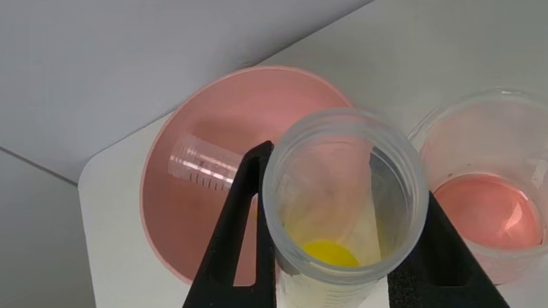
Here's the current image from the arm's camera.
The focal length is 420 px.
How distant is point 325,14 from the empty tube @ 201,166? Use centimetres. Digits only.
18.0
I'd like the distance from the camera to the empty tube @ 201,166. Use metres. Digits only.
0.289
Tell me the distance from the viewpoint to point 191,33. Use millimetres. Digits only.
333
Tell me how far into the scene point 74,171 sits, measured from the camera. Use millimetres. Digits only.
408
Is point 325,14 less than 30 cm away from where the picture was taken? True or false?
False.
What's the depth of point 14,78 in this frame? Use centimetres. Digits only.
30.5
